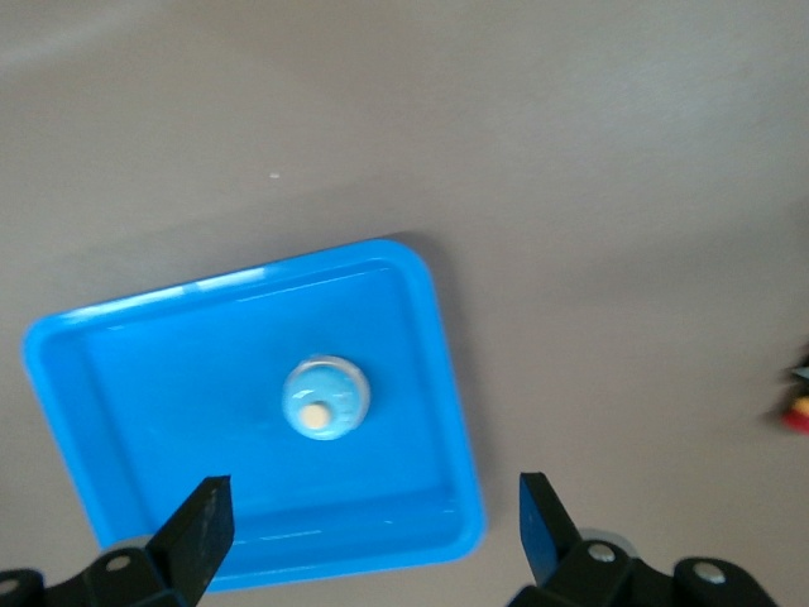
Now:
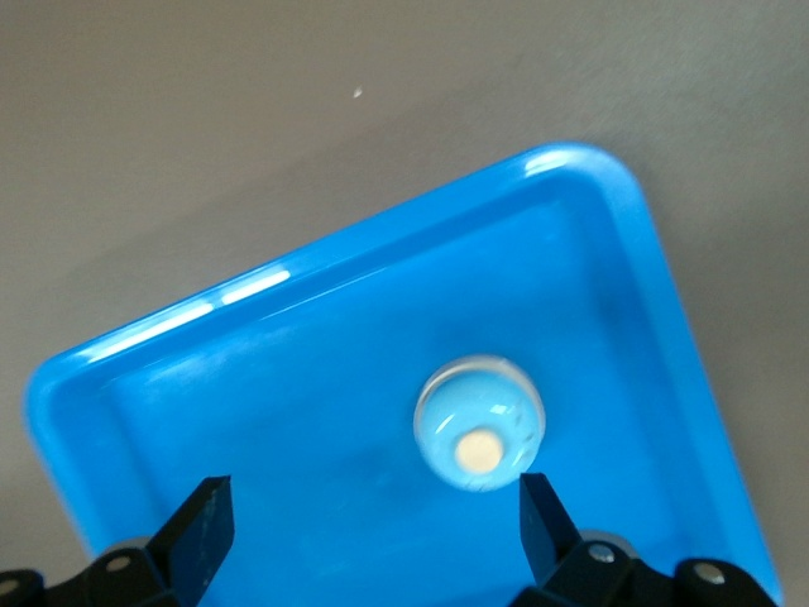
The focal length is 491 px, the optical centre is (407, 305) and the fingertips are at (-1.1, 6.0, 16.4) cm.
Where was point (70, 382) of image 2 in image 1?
[58, 334]
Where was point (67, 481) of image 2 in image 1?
[50, 402]
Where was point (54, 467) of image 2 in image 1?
[41, 391]
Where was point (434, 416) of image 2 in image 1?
[294, 391]
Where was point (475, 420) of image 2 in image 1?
[318, 397]
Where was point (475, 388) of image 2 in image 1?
[322, 378]
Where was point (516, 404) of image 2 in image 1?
[345, 390]
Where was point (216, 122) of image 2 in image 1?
[179, 175]
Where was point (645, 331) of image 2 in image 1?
[426, 361]
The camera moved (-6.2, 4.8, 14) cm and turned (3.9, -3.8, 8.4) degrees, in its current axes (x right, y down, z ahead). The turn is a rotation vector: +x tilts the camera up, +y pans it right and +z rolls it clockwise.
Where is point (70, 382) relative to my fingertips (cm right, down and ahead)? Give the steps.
Match in image 1: (58, 334)
Lens distortion: small
Corrected for the turn = (58, 334) rotated by (-3.9, 3.8, -8.4) degrees = (112, 412)
Parallax in x = 112 − 70 = 42 px
Pixels from centre = 112 − 407 = -295 px
Depth = (focal length × move right − pixels from centre × move ahead) ÷ parallax = (491 × (-6.2) − (-295) × 14) ÷ 42 = (-3044.2 − (-4130)) ÷ 42 = 1085.8 ÷ 42 = 25.9 cm
Right of the camera ≈ -18.0 cm
Down from the camera ≈ 4.1 cm
From the fingertips = (right, down, depth) − fingertips = (-18.0, 4.1, 25.9) − (-1.1, 6.0, 16.4) = (-16.9, -1.9, 9.5) cm
Between the fingers? no
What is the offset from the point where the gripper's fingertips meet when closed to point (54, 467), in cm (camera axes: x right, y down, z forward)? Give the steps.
Match in image 1: (41, 391)
Lens distortion: small
Corrected for the turn = (41, 391) rotated by (-3.9, 3.8, -8.4) degrees = (102, 470)
Parallax in x = 102 − 54 = 48 px
Pixels from centre = 102 − 407 = -305 px
Depth = (focal length × move right − pixels from centre × move ahead) ÷ parallax = (491 × (-6.2) − (-305) × 14) ÷ 48 = (-3044.2 − (-4270)) ÷ 48 = 1225.8 ÷ 48 = 25.5 cm
Right of the camera ≈ -18.5 cm
Down from the camera ≈ 8.6 cm
From the fingertips = (right, down, depth) − fingertips = (-18.5, 8.6, 25.5) − (-1.1, 6.0, 16.4) = (-17.4, 2.6, 9.1) cm
Between the fingers? no
